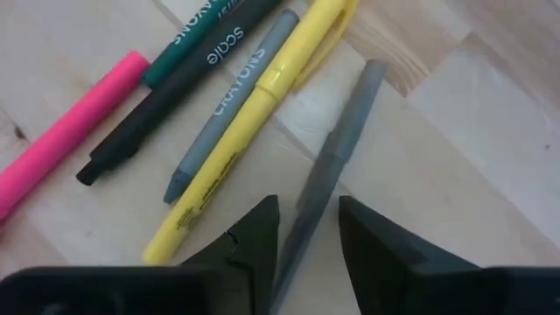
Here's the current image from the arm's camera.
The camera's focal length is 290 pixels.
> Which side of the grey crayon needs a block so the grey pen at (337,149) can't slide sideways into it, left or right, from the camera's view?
right
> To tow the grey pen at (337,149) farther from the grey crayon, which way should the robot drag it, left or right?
right
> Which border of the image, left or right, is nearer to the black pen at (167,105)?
left
